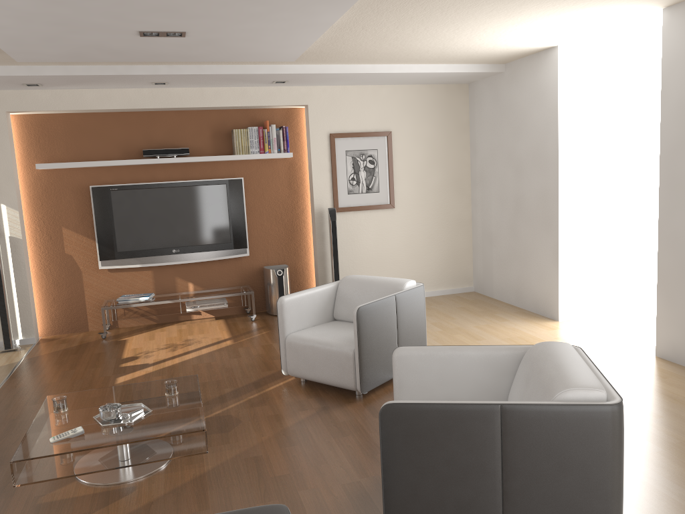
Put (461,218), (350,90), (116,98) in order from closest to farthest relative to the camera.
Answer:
(116,98) → (350,90) → (461,218)

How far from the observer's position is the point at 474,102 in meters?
6.95

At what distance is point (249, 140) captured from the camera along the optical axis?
21.3ft

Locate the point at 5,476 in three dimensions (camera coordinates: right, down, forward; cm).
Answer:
(-186, 121, 326)

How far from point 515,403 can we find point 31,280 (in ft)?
18.0

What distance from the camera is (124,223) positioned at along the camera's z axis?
248 inches

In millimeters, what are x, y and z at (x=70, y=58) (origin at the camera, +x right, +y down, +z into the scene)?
(-2050, -1495, 4471)

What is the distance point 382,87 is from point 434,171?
1.16 meters

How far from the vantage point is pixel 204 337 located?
591 centimetres

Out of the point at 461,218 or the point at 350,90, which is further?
the point at 461,218

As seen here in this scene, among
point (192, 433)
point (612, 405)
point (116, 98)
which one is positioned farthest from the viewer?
point (116, 98)

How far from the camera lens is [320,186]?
6694 millimetres

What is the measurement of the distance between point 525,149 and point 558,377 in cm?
415

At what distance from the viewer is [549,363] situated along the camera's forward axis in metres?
2.53

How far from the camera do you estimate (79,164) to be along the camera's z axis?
6.02m

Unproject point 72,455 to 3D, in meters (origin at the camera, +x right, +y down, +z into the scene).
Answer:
(-1.40, 1.03, 3.07)

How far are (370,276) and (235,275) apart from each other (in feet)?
8.11

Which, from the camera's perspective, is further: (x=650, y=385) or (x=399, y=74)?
(x=399, y=74)

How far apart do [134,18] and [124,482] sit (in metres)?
2.61

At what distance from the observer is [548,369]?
2.47 meters

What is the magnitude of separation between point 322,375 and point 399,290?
0.86m

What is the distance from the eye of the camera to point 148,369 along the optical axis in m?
4.99

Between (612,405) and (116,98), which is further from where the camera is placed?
(116,98)
